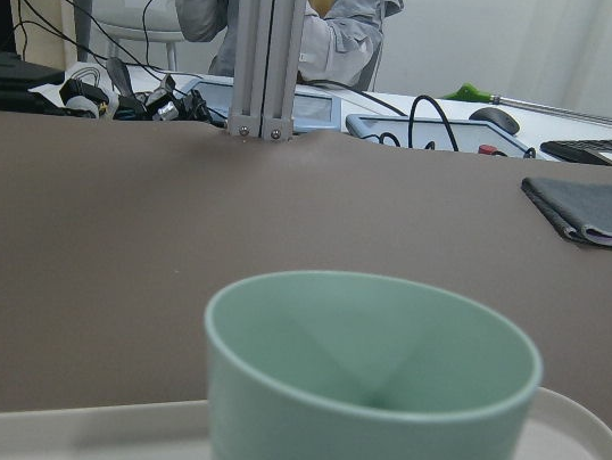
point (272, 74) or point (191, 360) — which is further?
point (272, 74)

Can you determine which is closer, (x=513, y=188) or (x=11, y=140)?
(x=11, y=140)

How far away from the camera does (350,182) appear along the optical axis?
1.629 feet

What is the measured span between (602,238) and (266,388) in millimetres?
435

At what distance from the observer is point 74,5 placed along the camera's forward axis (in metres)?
1.21

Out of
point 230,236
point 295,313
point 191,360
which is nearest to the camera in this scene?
point 295,313

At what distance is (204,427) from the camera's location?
221 mm

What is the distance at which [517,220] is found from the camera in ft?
1.55

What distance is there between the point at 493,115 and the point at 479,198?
694mm

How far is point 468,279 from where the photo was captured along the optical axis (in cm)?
37.0

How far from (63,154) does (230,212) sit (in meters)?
0.17

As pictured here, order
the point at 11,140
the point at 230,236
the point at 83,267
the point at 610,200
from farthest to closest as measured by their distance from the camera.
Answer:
the point at 610,200 > the point at 11,140 > the point at 230,236 > the point at 83,267

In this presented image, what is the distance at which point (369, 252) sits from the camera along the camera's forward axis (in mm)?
385

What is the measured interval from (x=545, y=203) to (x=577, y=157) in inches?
22.43

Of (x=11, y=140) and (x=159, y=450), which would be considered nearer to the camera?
(x=159, y=450)

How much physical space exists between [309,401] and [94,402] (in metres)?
0.17

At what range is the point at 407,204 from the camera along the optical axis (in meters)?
0.47

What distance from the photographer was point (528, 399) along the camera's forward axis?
0.362 ft

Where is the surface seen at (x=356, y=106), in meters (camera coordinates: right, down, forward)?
(0.105, -0.256, 1.108)

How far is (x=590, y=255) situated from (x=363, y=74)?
41.45 inches

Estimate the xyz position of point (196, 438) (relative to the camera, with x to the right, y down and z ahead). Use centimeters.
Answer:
(-4.6, 8.8, 21.9)

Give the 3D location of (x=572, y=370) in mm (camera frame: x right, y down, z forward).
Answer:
(151, 80, 299)

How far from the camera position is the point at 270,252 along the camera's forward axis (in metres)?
0.37
